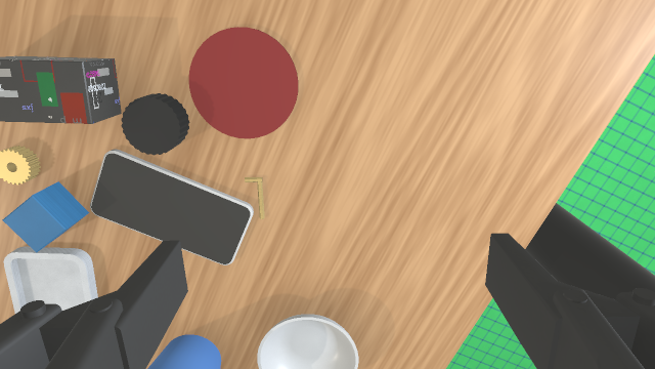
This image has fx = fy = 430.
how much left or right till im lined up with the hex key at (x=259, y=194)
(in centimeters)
left: 6.7
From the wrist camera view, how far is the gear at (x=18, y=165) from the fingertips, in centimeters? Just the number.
37.9
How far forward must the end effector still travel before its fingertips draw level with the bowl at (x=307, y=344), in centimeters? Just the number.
25.6
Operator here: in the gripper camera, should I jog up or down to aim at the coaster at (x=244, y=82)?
up
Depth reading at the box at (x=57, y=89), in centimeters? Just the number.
33.1
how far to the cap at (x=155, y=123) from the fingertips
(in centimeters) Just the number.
28.4
